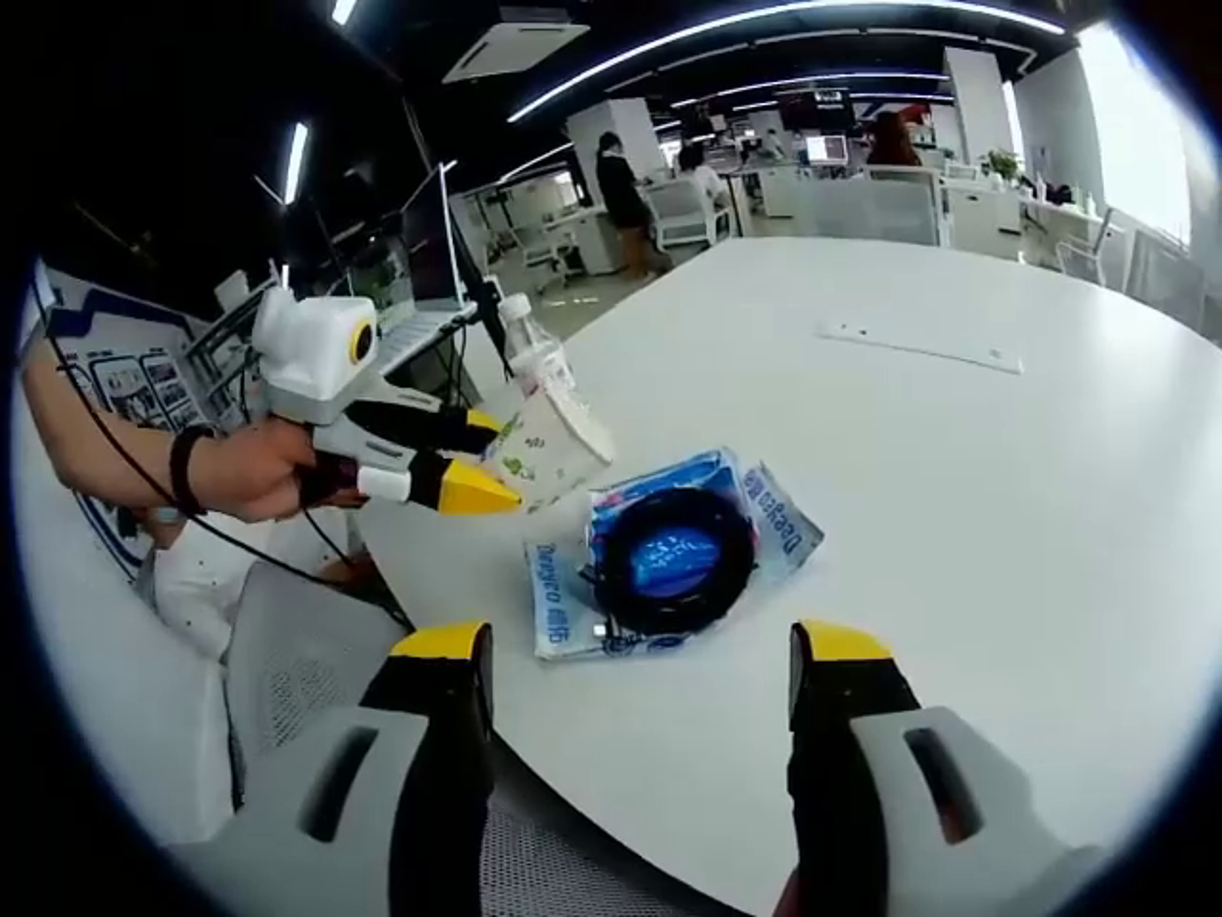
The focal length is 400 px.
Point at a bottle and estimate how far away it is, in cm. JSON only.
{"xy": [537, 354], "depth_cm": 38.7}
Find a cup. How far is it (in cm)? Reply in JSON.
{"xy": [554, 447], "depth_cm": 22.4}
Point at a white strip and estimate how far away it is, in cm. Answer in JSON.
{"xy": [562, 148], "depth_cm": 455.2}
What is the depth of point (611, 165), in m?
2.933
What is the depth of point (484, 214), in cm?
471.5
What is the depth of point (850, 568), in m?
0.240
